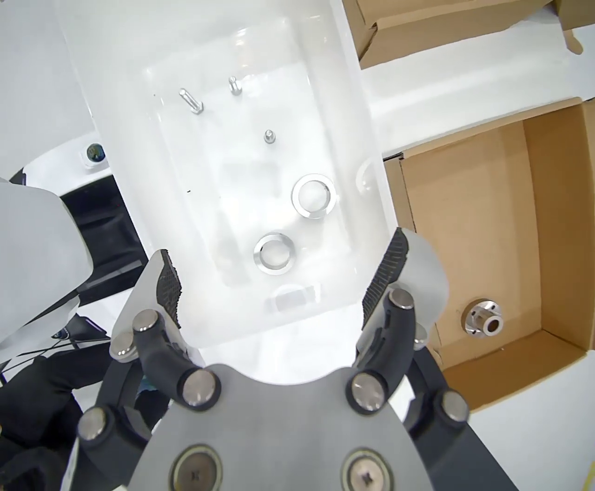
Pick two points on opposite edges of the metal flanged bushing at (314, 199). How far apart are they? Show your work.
Actual size ~ 5.0 cm
Edge pixels: (314, 174), (314, 219)
Size in pixels = 219 - 174 = 45 px
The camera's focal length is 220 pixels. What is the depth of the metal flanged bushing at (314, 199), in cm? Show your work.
Distance = focal length * actual size / size in pixels = 220 * 5.0 / 45 = 24.4 cm
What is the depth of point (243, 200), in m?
0.26
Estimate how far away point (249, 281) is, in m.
0.28
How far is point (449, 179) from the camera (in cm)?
25.9
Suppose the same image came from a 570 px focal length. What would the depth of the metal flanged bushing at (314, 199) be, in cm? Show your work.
Distance = focal length * actual size / size in pixels = 570 * 5.0 / 45 = 63.3 cm
